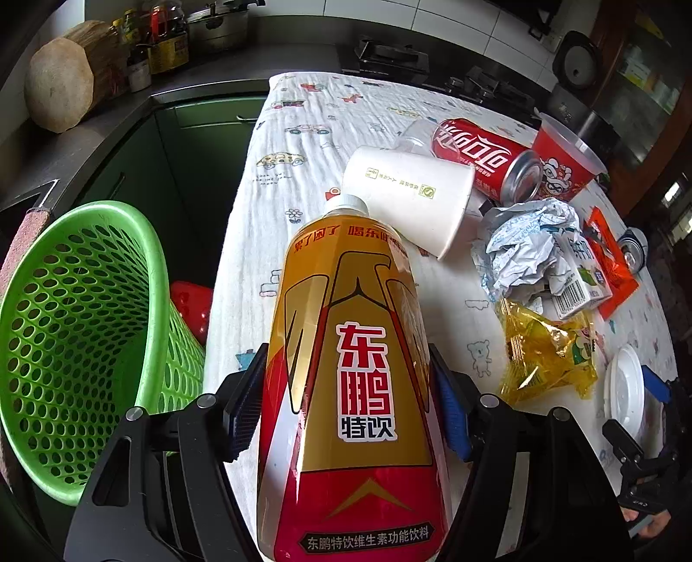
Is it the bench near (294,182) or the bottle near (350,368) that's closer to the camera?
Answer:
The bottle
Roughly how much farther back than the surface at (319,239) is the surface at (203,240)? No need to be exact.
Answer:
70 centimetres
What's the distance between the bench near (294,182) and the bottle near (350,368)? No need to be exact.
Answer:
19 centimetres
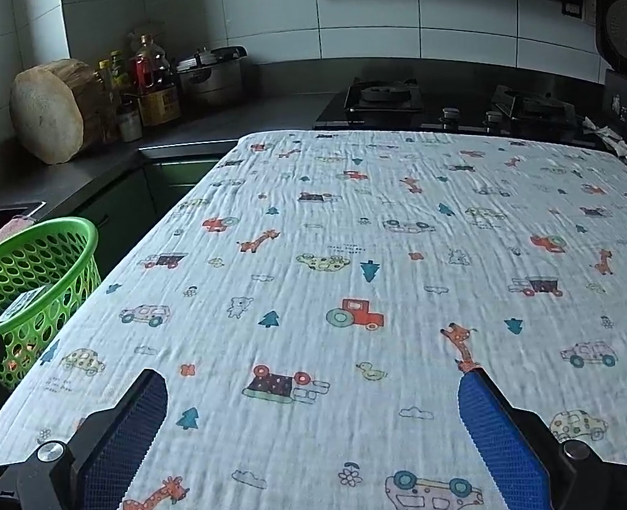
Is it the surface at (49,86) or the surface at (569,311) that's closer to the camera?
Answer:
The surface at (569,311)
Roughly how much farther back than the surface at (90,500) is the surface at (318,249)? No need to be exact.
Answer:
33 centimetres
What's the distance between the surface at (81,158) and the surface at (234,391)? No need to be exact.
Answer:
95 centimetres
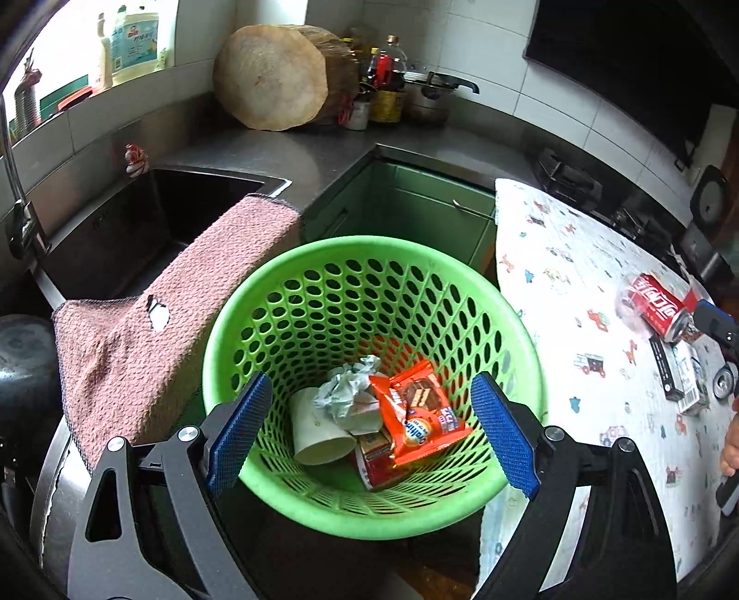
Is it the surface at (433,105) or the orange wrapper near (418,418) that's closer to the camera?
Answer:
The orange wrapper near (418,418)
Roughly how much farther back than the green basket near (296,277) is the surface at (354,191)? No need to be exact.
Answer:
31 centimetres
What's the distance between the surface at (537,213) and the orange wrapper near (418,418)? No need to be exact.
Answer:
43 centimetres
